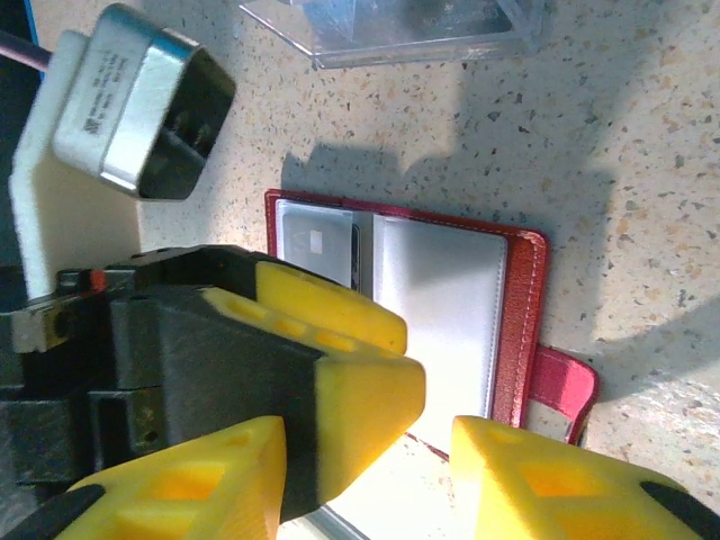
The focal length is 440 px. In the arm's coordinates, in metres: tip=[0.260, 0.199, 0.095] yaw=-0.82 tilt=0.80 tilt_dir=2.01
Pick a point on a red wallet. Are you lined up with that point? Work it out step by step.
Red wallet: pixel (531, 371)
Where the gripper would land if lowered vertically: (532, 335)
Gap right in the picture ≈ 0.000 m
Gap up in the picture ≈ -0.015 m
Picture right, in the arm's axes = (cos(yaw), sin(yaw)) = (cos(-0.82), sin(-0.82)) = (0.682, -0.731)
Picture up, in the arm's axes = (-sin(yaw), cos(yaw)) = (0.731, 0.682)
Move = gap right × picture right + gap up × picture up = 0.000 × (0.682, -0.731) + (-0.015) × (0.731, 0.682) = (-0.011, -0.010) m
Goal = tip + move = (0.260, 0.199) + (-0.011, -0.010) = (0.249, 0.189) m
Distance to move = √((-0.011)² + (-0.010)²) = 0.015 m
Lined up (within 0.02 m)? 0.015 < 0.02, so yes
